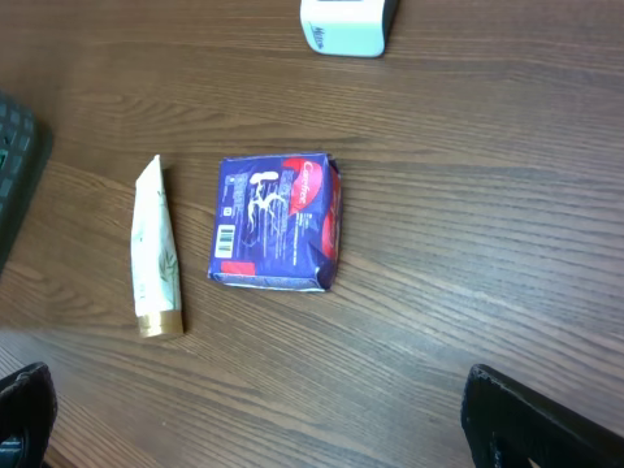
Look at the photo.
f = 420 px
sideways offset the white barcode seen at (x=224, y=248) vs gripper
(A) left: 1.3 inches
(B) right: 1.3 inches
-> A
Please find the distance between the purple pack seen at (x=278, y=196) and the gripper's fingertips.
(A) 6.0 inches
(B) 1.4 inches
(C) 2.9 inches
(D) 12.3 inches
-> D
tcp to the white barcode seen at (x=224, y=248) along the approach axis, how far
(A) 18.3 inches
(B) 12.0 inches
(C) 27.8 inches
(D) 42.4 inches
-> B
